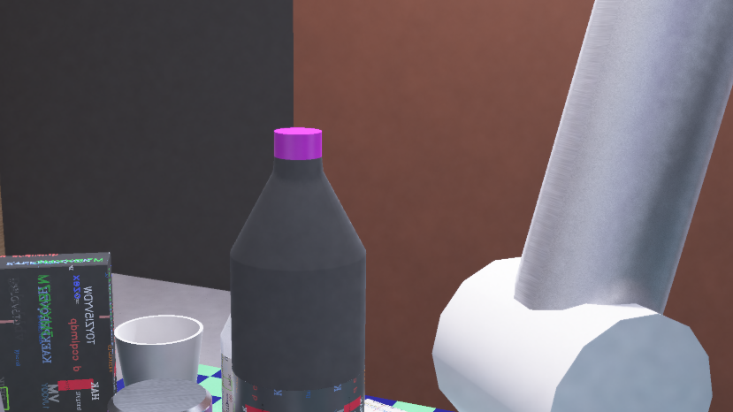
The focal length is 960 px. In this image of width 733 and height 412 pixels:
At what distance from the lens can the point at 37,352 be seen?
31.59 inches

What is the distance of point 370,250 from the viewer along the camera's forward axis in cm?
131.9

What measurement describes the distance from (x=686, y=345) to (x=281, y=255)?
0.24 metres

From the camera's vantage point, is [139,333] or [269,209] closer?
[269,209]

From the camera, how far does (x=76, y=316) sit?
80.2 centimetres

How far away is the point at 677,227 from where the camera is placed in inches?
19.97

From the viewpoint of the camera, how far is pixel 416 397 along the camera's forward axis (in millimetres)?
1334

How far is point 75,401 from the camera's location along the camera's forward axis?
0.82m

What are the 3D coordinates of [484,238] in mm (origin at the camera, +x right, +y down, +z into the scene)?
(155, 42, 1248)

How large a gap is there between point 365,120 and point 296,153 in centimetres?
69.9

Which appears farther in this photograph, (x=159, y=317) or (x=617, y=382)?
(x=159, y=317)

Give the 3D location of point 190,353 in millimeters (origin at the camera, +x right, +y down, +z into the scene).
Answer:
(-160, 134, 873)

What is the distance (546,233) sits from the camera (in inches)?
20.45

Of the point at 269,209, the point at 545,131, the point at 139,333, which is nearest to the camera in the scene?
the point at 269,209

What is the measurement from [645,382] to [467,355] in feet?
0.33

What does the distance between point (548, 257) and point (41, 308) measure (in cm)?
46.6

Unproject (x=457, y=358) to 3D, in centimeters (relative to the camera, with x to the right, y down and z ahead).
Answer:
(5.3, 8.8, 55.1)

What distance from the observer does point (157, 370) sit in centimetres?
86.0

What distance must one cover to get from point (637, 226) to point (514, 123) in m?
0.72

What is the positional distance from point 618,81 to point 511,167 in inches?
28.33

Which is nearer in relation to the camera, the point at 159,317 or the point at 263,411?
the point at 263,411

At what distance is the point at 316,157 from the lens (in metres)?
0.60

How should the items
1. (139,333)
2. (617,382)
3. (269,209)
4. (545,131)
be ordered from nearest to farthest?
(617,382) < (269,209) < (139,333) < (545,131)
